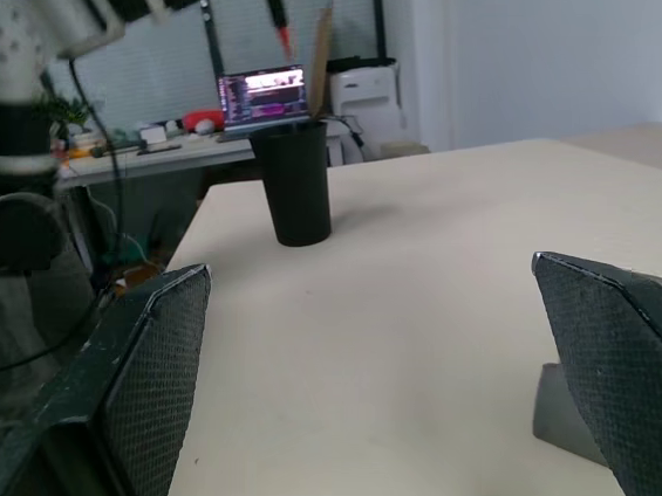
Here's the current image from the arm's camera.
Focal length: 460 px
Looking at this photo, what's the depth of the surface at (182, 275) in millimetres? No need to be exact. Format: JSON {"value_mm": 88}
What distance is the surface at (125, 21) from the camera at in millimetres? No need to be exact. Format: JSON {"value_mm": 366}
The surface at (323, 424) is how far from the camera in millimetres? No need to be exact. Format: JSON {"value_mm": 245}
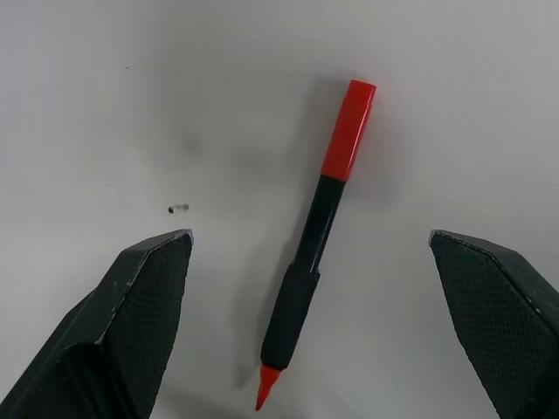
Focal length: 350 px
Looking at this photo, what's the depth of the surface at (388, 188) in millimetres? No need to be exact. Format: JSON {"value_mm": 120}
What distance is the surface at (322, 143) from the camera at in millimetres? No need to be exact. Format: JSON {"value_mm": 121}
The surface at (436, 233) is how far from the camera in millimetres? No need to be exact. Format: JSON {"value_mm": 97}
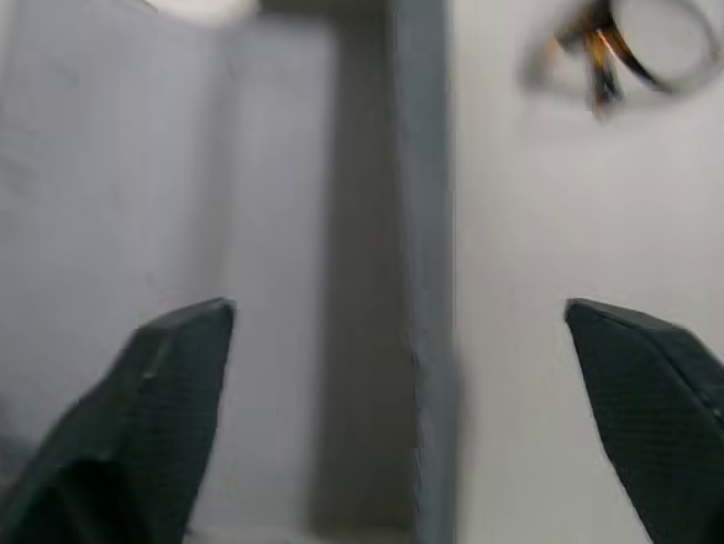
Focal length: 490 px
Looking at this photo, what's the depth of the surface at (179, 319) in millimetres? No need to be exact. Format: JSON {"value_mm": 82}
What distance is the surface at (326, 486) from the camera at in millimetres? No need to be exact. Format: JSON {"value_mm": 122}
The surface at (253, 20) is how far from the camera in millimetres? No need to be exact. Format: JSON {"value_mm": 155}
